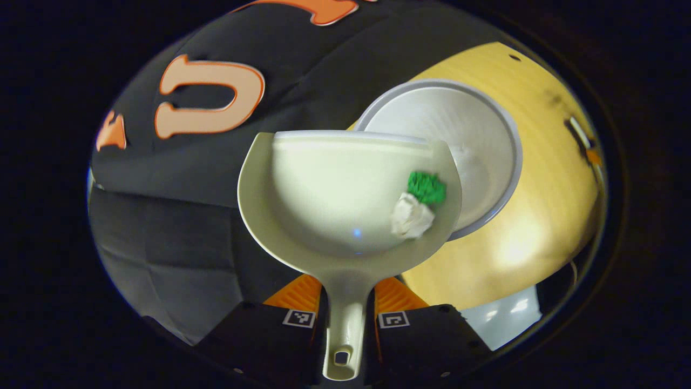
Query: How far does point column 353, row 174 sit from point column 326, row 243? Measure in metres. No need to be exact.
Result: About 0.08m, straight-line.
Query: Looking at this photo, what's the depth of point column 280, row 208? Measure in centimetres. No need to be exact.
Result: It's roughly 16cm from the lens.
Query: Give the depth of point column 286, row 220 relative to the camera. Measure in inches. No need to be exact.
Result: Around 6in.
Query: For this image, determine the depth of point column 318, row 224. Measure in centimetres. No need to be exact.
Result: It's 16cm away.
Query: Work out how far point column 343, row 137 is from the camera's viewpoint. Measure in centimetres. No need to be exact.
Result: 16cm.
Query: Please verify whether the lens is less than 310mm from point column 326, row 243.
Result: Yes
